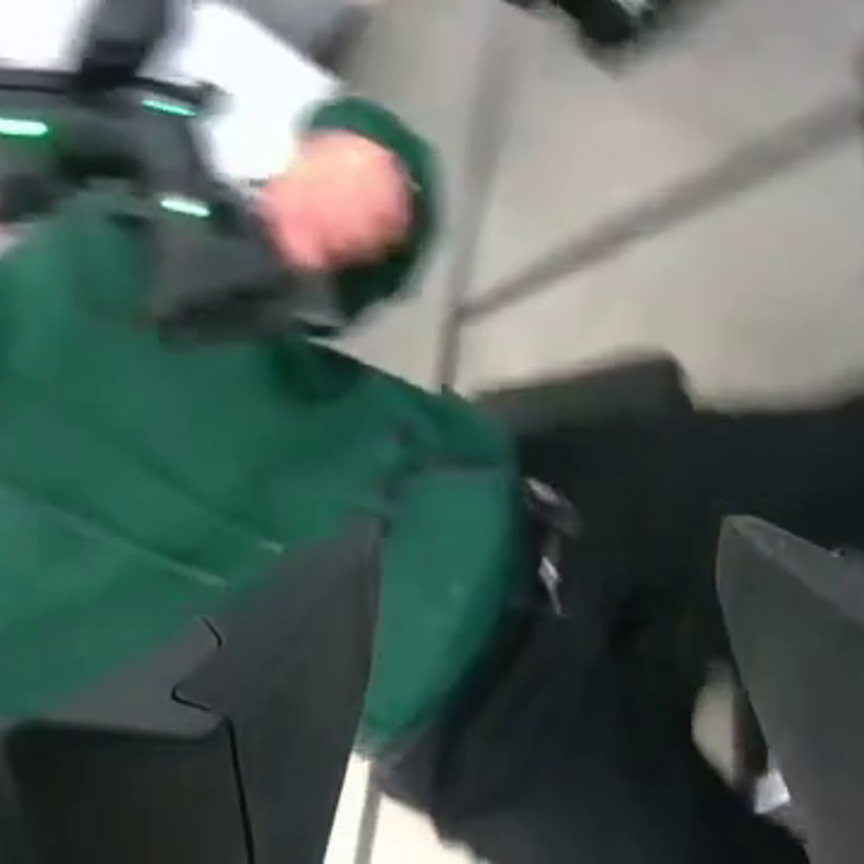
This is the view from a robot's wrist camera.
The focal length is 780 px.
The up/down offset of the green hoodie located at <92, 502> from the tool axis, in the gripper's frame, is 13.2 centimetres down.
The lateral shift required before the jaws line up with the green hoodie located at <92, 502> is 23.1 centimetres to the left.
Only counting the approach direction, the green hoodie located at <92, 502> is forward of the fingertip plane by 28.4 centimetres.
